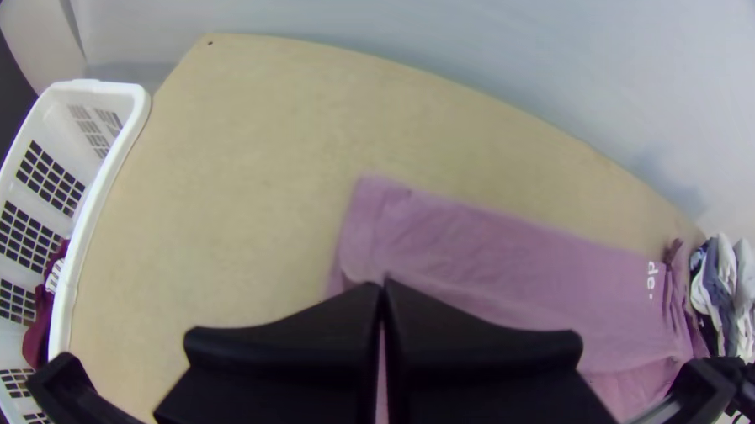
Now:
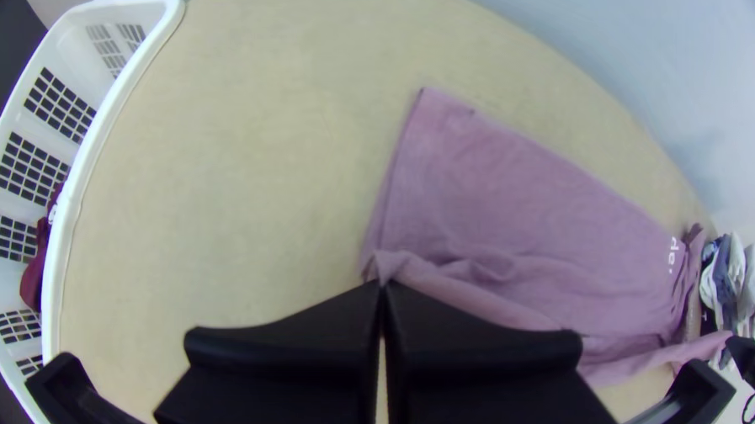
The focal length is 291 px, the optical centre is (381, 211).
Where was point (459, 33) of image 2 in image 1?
[399, 108]
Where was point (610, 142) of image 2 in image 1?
[569, 185]
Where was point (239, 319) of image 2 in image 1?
hidden
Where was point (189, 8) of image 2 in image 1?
[155, 103]
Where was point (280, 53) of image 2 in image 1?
[232, 153]
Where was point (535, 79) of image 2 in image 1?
[481, 140]
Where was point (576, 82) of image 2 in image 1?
[527, 132]
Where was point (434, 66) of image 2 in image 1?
[374, 149]
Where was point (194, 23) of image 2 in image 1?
[158, 121]
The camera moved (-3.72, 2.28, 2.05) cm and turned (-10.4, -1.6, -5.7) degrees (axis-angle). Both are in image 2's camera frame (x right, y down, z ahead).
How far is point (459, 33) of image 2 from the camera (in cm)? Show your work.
Match in image 1: (399, 108)
Lens distortion: too large to triangulate
Estimated depth ≈ 24.1 cm
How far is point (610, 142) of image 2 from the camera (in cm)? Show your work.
Match in image 1: (569, 185)
Lens distortion: too large to triangulate
Estimated depth ≈ 26.7 cm
